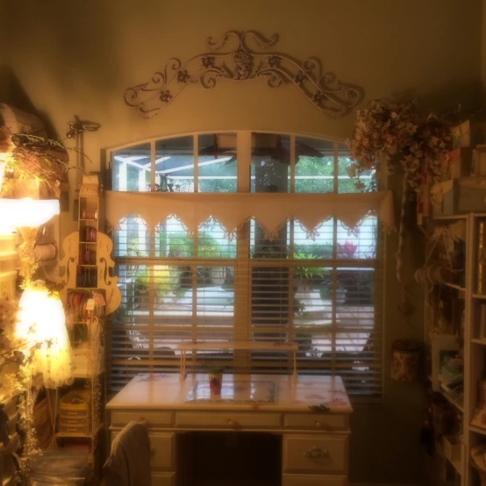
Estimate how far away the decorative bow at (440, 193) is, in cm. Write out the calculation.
Edges: (439, 182), (439, 204)
Physical size ≈ 12.1 cm
Size in pixels = 204 - 182 = 22 px
Focal length ≈ 530 px
Distance from the camera = focal length × physical size / size in pixels = 530 × 12.1 / 22 = 291.5 cm
